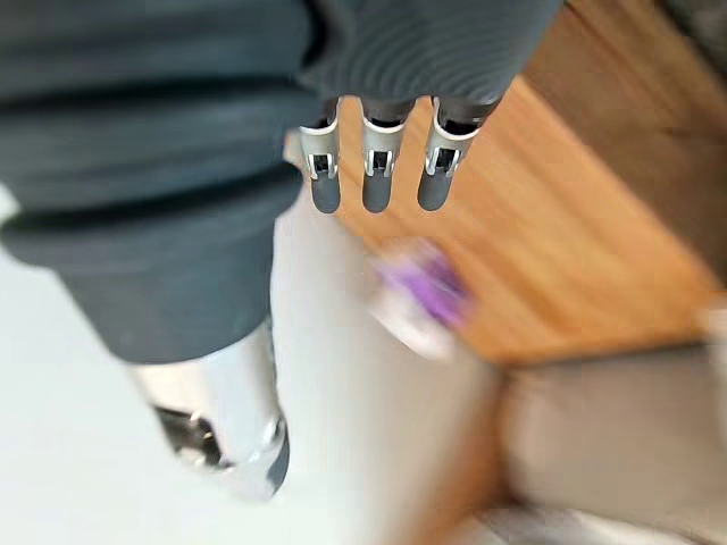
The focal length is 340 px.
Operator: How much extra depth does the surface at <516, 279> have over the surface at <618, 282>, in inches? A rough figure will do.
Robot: 3 inches.
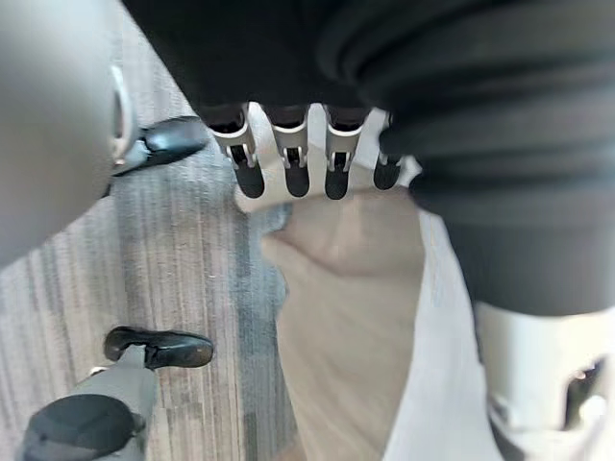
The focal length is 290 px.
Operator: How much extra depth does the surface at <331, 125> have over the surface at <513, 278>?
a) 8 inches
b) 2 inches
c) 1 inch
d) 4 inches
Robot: b) 2 inches
